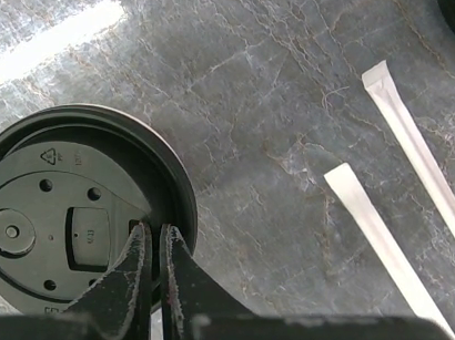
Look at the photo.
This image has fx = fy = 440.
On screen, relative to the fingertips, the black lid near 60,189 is higher.
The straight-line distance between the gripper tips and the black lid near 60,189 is 3.7 cm.
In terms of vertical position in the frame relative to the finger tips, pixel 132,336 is further down.
